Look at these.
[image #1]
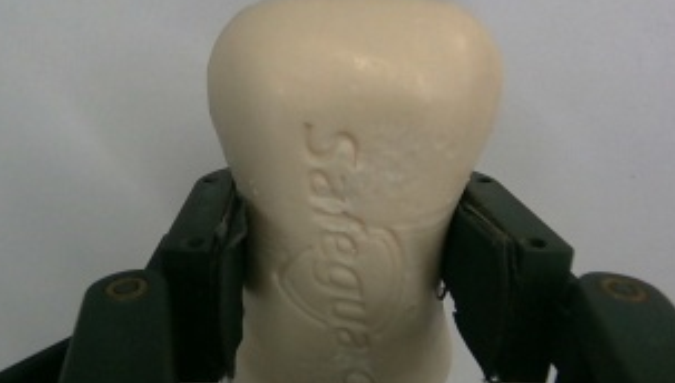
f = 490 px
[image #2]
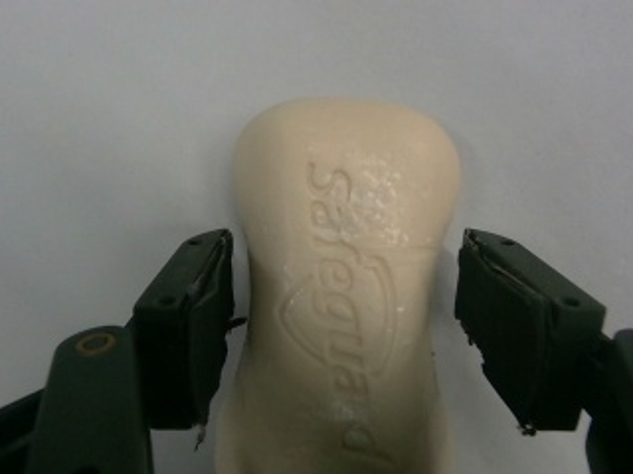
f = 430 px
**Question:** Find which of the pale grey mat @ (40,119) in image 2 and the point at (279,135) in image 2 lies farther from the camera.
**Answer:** the pale grey mat @ (40,119) in image 2

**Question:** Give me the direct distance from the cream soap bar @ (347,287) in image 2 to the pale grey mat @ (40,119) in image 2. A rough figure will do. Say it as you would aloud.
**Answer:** ten centimetres

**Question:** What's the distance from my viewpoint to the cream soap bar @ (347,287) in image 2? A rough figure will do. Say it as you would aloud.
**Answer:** eight centimetres

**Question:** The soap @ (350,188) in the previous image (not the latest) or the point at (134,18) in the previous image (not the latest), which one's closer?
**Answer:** the soap @ (350,188) in the previous image (not the latest)

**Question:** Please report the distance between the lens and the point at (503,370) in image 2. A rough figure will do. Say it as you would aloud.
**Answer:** eight centimetres

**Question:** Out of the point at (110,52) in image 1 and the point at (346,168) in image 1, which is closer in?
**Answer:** the point at (346,168) in image 1

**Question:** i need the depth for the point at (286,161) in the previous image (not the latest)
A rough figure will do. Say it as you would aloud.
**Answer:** eight centimetres

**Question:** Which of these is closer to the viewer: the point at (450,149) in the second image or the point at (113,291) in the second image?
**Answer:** the point at (450,149) in the second image

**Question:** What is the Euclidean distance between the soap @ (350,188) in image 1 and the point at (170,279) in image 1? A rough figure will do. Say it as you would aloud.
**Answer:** three centimetres

